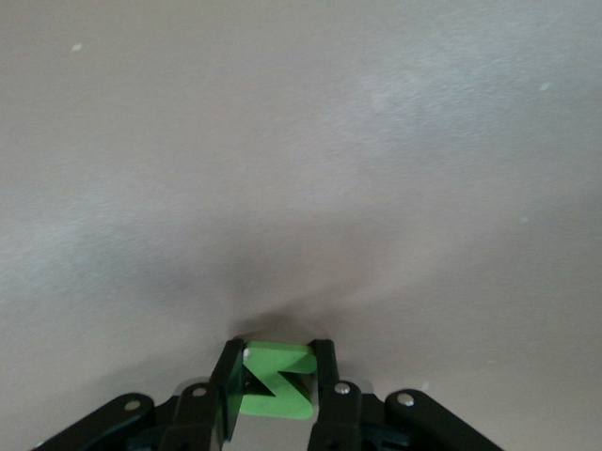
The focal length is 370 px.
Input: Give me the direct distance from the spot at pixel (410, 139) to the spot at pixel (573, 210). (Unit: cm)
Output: approximately 7.3 centimetres
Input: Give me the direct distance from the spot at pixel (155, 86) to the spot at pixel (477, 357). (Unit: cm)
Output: approximately 17.6 centimetres
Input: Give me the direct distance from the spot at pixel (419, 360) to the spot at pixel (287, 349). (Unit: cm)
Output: approximately 5.7 centimetres
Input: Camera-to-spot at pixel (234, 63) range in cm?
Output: approximately 14.5 centimetres
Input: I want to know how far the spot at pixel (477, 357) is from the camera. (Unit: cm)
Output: approximately 15.5 centimetres
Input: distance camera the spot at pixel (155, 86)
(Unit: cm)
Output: approximately 14.7 centimetres
